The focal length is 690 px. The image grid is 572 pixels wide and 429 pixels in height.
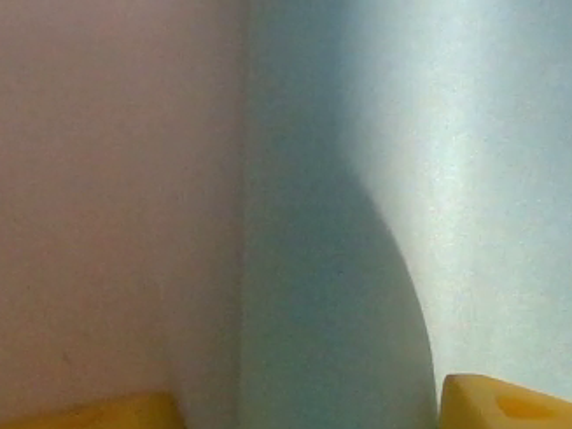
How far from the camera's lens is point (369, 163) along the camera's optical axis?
0.289ft

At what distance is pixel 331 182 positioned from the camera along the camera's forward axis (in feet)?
0.285

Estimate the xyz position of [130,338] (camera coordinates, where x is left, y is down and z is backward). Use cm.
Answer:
(1.8, 1.4, -8.3)

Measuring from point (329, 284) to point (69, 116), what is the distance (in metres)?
0.038

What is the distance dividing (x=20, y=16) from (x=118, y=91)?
0.044ft

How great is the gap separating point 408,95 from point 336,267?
0.079ft

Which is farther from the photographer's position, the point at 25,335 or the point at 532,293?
the point at 532,293

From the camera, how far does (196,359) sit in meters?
0.086

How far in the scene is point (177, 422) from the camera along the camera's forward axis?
0.086 metres

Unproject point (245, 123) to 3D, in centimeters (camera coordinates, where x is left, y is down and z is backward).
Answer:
(0.5, -1.1, -8.4)

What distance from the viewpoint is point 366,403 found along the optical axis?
0.093m

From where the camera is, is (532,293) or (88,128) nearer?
(88,128)

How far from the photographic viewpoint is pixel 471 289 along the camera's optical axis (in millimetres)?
97

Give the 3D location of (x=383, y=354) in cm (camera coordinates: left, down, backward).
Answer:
(-1.3, 1.8, -9.3)

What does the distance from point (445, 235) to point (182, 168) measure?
0.037 meters

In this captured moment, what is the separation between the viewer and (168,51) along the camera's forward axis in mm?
80

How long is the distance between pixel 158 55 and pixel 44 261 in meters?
0.027

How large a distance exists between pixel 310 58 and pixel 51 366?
0.155 feet

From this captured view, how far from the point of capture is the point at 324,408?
0.091 metres

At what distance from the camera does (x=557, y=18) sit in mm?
97

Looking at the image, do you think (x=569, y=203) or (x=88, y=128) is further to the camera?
(x=569, y=203)
